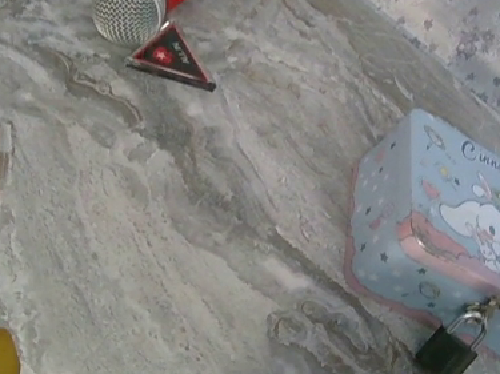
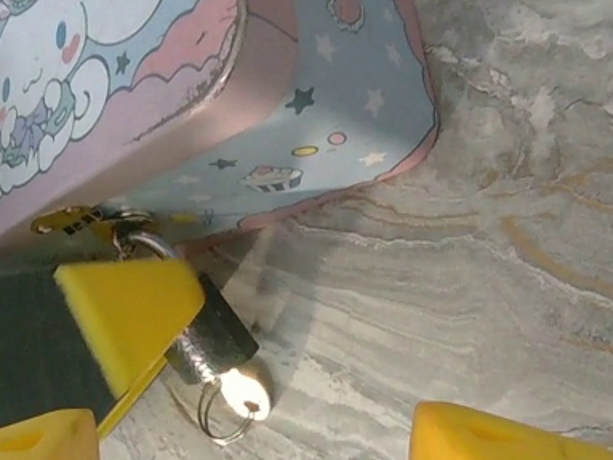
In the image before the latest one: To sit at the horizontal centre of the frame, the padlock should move left.
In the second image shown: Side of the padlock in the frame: left.
